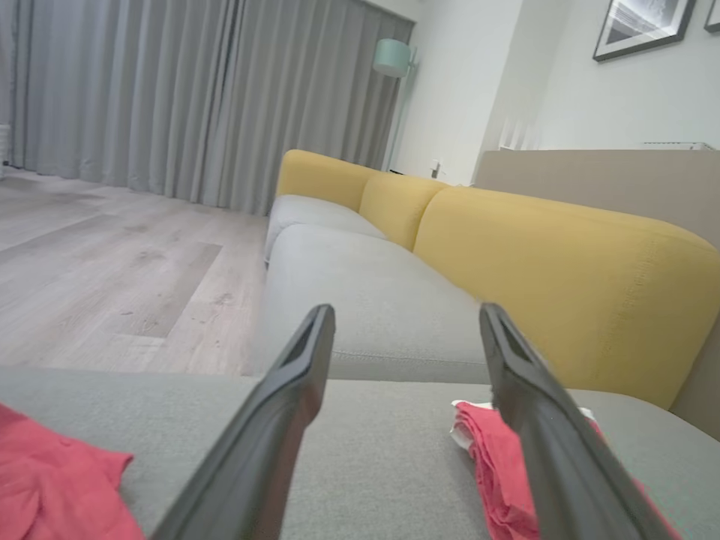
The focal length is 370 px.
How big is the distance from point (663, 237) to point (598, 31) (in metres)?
1.447

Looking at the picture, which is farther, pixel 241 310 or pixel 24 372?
pixel 241 310

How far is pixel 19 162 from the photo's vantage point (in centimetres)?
307.2

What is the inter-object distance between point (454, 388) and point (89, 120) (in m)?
3.730

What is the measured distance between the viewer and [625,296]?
0.651 metres

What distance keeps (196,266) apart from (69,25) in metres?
2.553

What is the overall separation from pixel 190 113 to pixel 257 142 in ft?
1.843

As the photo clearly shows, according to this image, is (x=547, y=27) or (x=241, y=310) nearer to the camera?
(x=241, y=310)

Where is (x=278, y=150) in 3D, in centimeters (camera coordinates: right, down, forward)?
(-72.0, -107.7, 346.3)

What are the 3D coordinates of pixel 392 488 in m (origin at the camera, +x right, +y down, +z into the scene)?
(0.024, 0.166, 0.268)

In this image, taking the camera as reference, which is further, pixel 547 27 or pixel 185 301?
pixel 547 27

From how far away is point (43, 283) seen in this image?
4.324 ft

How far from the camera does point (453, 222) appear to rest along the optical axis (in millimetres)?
1377

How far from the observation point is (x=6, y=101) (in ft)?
9.634

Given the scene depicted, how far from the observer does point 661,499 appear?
30.1cm

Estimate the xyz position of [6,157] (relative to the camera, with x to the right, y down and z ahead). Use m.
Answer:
(-2.707, -0.860, 3.041)

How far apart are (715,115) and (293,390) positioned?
1.550 metres

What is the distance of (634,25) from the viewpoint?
1323 mm

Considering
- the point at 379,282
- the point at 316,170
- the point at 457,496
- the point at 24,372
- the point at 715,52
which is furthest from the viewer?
the point at 316,170

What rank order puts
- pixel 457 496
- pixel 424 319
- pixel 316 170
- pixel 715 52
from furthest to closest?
1. pixel 316 170
2. pixel 715 52
3. pixel 424 319
4. pixel 457 496

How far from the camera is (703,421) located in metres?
0.694

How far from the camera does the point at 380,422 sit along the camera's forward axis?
0.353 metres

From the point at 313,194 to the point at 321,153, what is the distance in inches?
36.52
